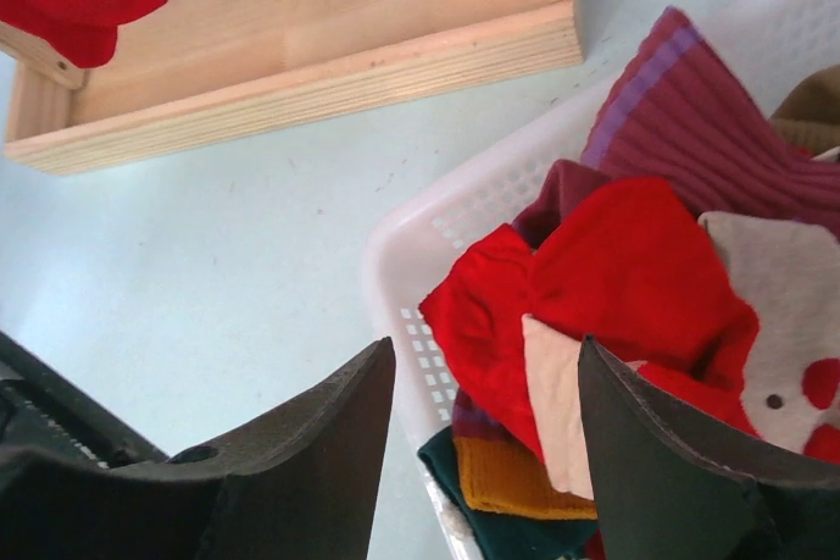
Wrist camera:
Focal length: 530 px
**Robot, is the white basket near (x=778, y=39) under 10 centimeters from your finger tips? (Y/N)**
N

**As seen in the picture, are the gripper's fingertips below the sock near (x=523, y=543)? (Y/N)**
N

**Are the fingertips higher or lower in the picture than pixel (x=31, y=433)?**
higher

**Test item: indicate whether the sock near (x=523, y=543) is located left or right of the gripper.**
right

